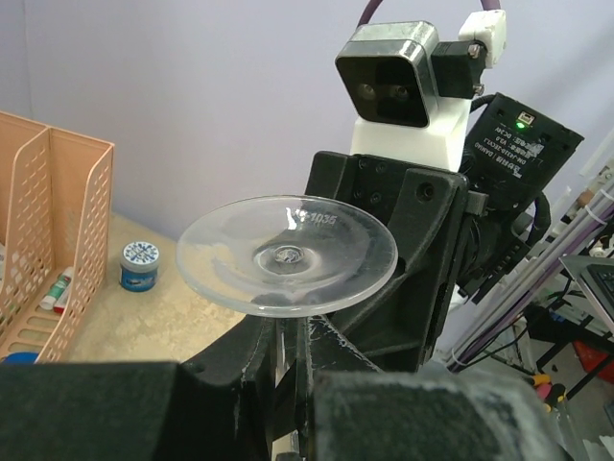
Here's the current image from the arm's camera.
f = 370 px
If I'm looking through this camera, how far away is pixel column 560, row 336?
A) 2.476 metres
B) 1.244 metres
B
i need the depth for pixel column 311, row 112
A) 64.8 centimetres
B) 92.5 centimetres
A
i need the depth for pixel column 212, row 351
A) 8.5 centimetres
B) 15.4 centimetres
A
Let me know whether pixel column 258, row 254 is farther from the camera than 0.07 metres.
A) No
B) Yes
B
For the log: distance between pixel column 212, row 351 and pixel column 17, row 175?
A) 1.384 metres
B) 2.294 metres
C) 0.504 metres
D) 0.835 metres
C
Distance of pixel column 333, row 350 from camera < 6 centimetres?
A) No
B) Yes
A
